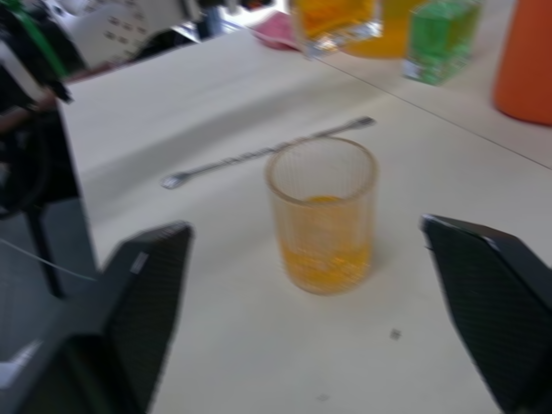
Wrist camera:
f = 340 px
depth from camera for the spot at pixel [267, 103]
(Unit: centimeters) 46.4
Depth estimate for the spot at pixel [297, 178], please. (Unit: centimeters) 24.1
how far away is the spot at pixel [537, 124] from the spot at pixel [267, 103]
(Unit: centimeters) 31.4
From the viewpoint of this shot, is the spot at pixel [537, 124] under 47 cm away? Yes.
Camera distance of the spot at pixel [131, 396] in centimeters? 6.3
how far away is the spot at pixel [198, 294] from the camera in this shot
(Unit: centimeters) 25.9
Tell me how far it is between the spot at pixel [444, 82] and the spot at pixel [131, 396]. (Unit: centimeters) 50.4
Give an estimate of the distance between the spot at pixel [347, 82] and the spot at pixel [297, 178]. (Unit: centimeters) 30.1
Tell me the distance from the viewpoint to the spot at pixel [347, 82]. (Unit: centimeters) 48.4
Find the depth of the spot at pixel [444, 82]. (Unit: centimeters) 45.2
